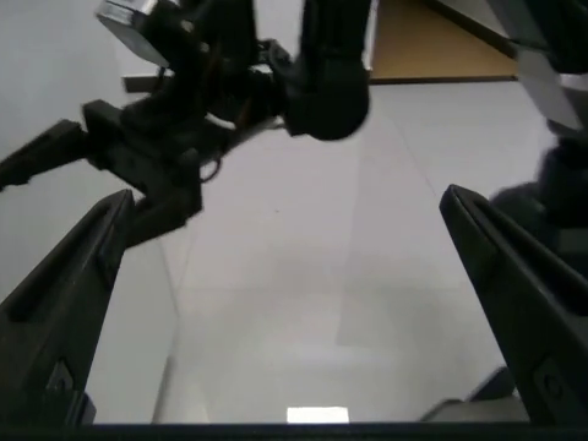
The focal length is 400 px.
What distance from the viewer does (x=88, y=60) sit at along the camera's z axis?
0.478 metres

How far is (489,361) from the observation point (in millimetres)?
838

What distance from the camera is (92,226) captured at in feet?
0.344

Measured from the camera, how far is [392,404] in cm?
75.8

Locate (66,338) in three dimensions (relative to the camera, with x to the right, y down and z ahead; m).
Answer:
(-0.048, 0.025, 0.080)

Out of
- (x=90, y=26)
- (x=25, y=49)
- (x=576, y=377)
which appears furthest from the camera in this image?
(x=90, y=26)

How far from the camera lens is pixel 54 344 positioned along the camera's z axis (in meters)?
0.075

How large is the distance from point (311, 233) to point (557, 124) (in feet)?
2.370

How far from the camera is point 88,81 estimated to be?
0.477m

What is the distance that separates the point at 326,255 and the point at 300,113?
73.2cm

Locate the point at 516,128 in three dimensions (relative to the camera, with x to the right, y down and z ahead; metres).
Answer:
(0.835, -0.350, 1.563)

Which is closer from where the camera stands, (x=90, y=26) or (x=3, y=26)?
(x=3, y=26)

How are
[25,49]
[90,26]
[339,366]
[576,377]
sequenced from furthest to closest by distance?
[339,366]
[90,26]
[25,49]
[576,377]

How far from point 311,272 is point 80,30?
27.98 inches

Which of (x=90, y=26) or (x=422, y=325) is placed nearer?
(x=90, y=26)

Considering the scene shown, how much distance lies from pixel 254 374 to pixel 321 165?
0.758 meters

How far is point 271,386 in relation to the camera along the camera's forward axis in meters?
0.783

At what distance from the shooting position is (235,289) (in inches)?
37.50

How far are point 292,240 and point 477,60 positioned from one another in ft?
4.941

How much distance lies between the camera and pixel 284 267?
3.291 feet

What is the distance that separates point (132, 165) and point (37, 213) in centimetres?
16.8

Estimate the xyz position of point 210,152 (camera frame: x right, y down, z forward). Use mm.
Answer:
(-59, -48, 273)

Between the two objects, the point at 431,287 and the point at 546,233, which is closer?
the point at 546,233
